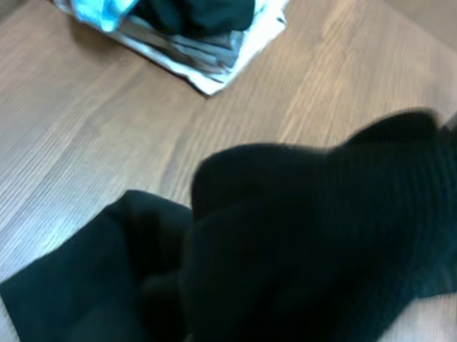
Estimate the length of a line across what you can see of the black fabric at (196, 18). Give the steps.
Real size ≈ 13.6 cm
Edge pixels: (142, 18), (253, 18)
Size in pixels = 253 - 142 = 111 px
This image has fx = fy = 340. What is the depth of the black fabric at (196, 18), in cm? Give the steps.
Distance from the camera = focal length × real size / size in pixels = 340 × 13.6 / 111 = 41.7 cm
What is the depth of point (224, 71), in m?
0.476
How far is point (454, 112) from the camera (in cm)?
69.9
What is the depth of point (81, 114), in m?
0.400
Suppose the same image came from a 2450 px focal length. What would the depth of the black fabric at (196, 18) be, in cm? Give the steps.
Distance from the camera = focal length × real size / size in pixels = 2450 × 13.6 / 111 = 300.2 cm
